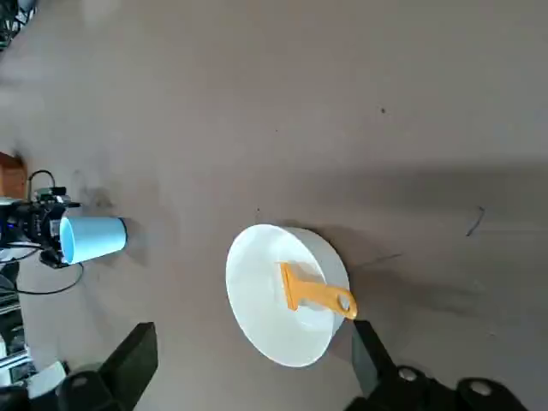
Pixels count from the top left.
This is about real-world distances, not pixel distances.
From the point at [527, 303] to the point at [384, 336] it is 0.10 metres.
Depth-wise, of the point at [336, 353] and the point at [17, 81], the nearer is the point at [336, 353].
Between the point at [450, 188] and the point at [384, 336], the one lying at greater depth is the point at [384, 336].
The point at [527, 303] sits 0.19 metres from the camera.
